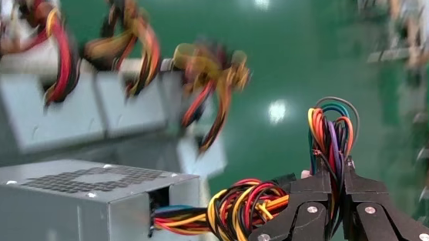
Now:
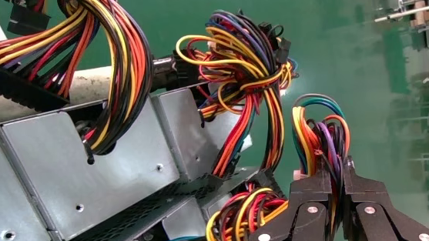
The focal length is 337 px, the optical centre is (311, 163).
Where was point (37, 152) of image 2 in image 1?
[105, 89]
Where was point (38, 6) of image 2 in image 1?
[113, 27]
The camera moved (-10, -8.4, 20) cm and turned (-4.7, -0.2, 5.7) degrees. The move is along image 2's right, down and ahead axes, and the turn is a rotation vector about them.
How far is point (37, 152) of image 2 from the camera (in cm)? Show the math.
Match in image 1: (105, 89)
Lens distortion: too large to triangulate
Depth ≈ 16.6 cm
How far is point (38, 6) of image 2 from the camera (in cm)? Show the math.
Match in image 1: (113, 27)
Lens distortion: too large to triangulate
Depth ≈ 18.6 cm
